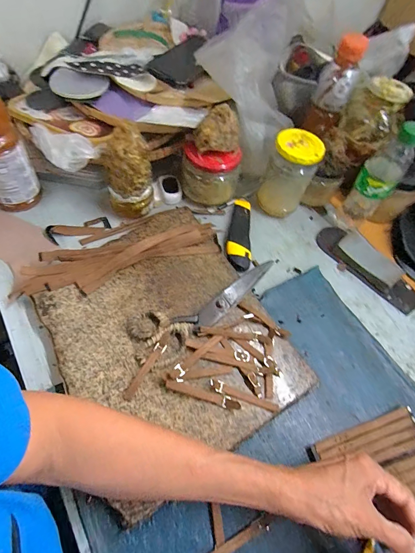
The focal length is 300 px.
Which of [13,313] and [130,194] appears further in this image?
[130,194]

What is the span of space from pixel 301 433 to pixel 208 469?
144mm

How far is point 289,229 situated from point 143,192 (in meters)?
0.255

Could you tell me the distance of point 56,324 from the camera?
1.200 ft

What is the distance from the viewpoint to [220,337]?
375mm

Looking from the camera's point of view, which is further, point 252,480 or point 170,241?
point 170,241

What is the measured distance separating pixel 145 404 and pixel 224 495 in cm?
11.8

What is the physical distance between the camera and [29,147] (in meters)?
0.493

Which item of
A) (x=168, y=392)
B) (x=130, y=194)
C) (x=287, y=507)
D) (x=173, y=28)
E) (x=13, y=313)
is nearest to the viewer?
(x=287, y=507)

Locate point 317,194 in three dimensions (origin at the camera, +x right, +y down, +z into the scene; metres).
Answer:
(0.197, -0.148, 0.537)

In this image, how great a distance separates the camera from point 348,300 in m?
0.458

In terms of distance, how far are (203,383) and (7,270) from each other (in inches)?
12.47

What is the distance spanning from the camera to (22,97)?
495mm

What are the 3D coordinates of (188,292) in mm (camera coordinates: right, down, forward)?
(-26, 22, 409)

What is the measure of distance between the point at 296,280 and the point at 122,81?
41.4 centimetres

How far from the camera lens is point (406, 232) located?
0.496 meters

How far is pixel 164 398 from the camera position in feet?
1.109

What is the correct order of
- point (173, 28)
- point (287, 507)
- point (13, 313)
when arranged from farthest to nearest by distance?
point (173, 28), point (13, 313), point (287, 507)

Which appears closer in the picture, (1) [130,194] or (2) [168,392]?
(2) [168,392]

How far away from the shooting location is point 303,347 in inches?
16.28

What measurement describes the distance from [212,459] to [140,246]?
26.4 centimetres

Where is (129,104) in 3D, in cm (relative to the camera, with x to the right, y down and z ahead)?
(-13.5, -29.7, 51.7)

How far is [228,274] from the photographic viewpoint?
43.1cm
